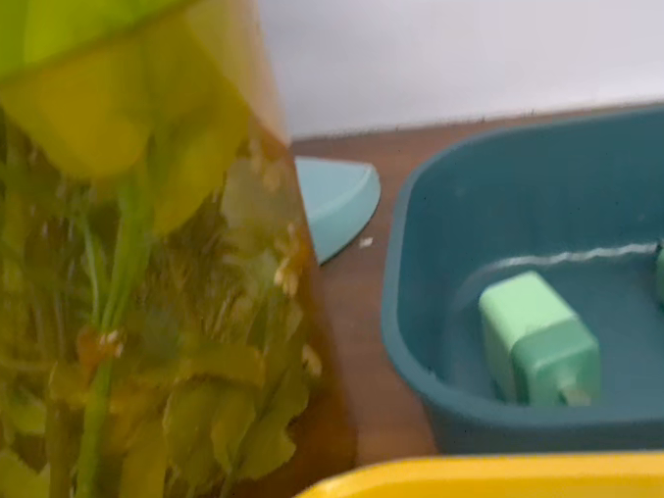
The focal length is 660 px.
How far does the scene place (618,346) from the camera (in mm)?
258

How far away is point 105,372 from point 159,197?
4.7 cm

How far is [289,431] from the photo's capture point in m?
0.247

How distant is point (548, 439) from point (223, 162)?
4.32 inches

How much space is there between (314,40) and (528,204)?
269 millimetres

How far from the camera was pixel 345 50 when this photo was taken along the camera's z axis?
510 millimetres

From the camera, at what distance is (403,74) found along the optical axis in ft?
1.663

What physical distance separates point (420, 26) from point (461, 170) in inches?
8.92

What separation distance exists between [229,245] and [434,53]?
34.4 cm

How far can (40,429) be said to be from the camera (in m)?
0.184

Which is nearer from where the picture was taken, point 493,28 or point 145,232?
point 145,232

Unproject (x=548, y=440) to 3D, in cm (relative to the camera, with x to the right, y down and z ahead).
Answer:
(5.7, 4.7, 16.4)

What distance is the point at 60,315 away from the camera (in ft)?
0.563

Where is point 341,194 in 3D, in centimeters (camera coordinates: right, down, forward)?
(0.8, -2.8, 38.5)

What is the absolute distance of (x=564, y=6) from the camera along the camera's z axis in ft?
1.474

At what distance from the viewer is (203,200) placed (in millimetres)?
181

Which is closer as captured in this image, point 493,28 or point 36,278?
point 36,278

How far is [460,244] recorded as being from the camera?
0.304 metres

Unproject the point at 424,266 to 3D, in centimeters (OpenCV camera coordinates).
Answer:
(4.1, 0.8, 27.7)

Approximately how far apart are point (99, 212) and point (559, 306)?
15.1cm
